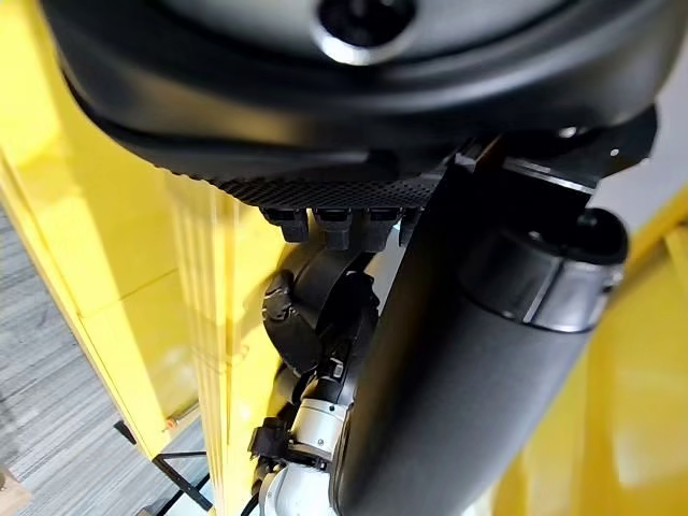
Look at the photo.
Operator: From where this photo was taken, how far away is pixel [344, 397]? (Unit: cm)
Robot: The depth is 32.9 cm.
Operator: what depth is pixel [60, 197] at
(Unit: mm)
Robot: Maybe 491 mm.
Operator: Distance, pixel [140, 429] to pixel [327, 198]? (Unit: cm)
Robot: Roughly 124.7 cm in a straight line.
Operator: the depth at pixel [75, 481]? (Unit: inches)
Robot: Depth: 45.1 in.
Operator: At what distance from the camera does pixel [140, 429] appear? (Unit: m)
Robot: 1.003 m from the camera.
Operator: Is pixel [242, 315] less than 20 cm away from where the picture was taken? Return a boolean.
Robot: False
